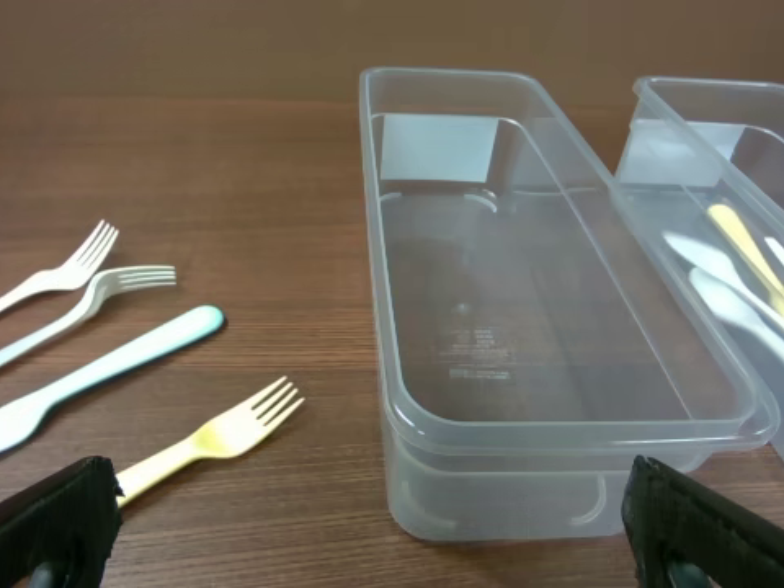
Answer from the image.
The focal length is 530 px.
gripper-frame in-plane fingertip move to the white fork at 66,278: 198 millimetres to the left, then 67 millimetres down.
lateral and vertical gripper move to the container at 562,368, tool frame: 111 millimetres to the right, then 103 millimetres down.
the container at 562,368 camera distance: 312 millimetres.
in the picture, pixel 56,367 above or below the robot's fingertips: Above.
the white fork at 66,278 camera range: 338 millimetres.
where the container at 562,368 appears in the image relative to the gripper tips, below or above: Above.
